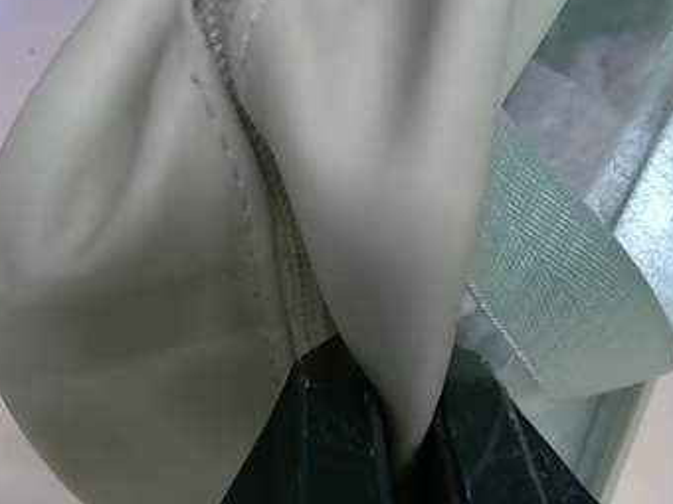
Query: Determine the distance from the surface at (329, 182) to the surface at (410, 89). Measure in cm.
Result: 1.3
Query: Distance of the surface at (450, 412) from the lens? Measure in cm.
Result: 6.9
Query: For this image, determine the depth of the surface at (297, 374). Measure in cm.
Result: 7.6
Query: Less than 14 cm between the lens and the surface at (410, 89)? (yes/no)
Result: Yes
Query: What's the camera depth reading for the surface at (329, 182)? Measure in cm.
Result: 7.4
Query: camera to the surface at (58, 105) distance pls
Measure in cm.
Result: 8.8
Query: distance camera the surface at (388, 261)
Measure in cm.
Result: 7.1
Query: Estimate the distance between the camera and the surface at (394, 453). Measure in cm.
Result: 7.2
